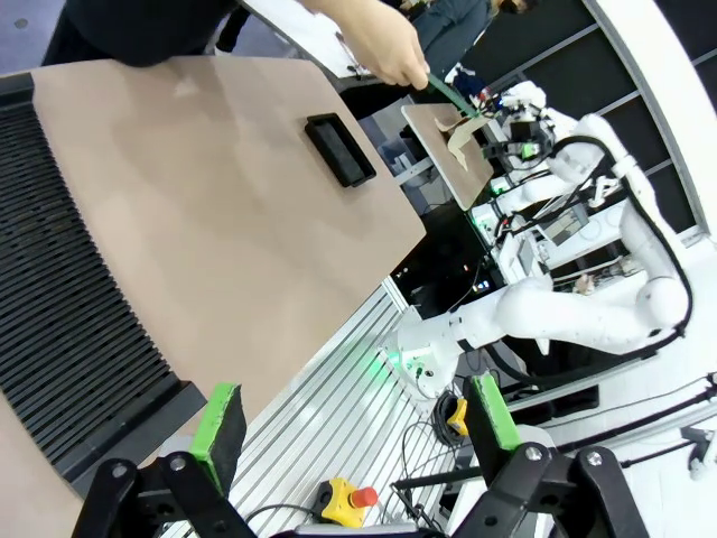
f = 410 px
The surface at (626,55) or the surface at (272,334): which one is farther away from the camera?
the surface at (626,55)
Along the viewing direction, how far away is the surface at (353,163)?
approximately 94.5 cm
Relative to the camera, is the surface at (701,266) nearer than the surface at (52,198)? (yes/no)
no
